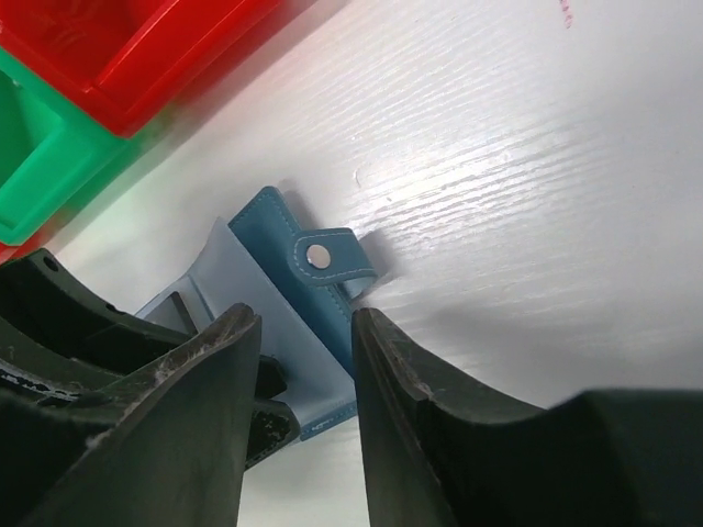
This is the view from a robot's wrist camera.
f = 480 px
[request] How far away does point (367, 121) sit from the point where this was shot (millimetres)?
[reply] 198 mm
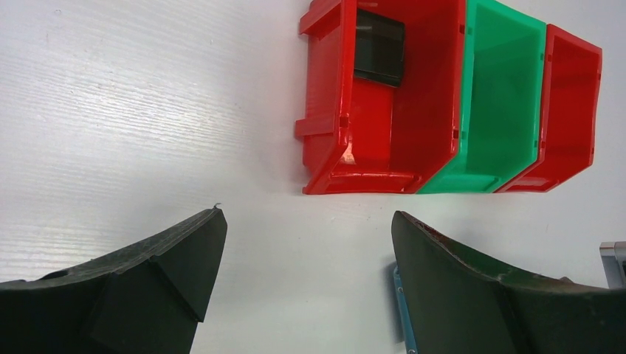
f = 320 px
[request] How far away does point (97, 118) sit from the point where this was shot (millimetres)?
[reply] 217 mm
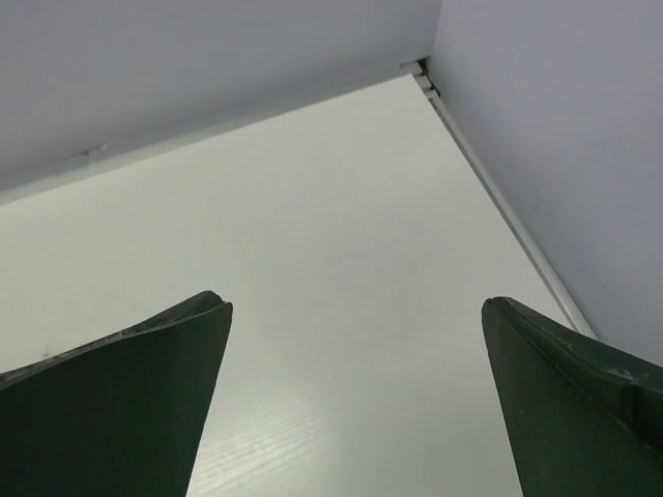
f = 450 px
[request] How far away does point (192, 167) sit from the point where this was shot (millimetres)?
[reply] 579 mm
